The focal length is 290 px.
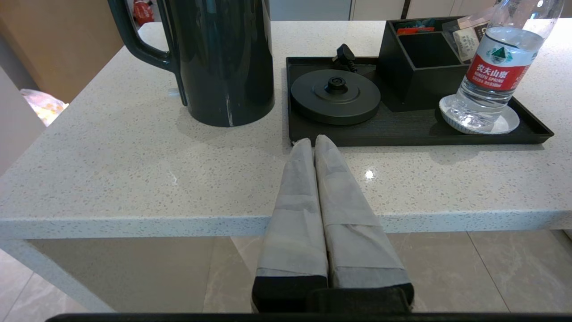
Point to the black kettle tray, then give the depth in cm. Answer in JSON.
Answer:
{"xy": [402, 131], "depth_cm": 42.9}

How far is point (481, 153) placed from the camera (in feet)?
1.310

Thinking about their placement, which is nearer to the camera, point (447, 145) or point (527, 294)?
point (447, 145)

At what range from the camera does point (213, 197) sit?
1.130 ft

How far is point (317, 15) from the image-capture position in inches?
75.66

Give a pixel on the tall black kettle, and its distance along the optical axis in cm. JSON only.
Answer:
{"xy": [223, 58], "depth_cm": 37.1}

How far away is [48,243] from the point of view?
378 millimetres

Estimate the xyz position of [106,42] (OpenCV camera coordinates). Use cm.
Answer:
(-159.8, -110.9, 255.5)

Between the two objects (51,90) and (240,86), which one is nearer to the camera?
(240,86)

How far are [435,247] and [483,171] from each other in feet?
3.454

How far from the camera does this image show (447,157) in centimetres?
39.3

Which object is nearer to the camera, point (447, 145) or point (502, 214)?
point (502, 214)

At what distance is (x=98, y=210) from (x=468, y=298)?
4.279 feet

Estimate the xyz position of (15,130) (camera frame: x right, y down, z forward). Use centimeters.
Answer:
(-142.7, -19.9, 152.7)

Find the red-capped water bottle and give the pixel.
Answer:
[493, 67]

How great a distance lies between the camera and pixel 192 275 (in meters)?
0.963

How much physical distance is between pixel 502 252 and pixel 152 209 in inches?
57.66

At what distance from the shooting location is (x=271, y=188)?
35.4cm

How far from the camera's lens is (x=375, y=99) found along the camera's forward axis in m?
0.454

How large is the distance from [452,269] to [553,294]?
368 millimetres
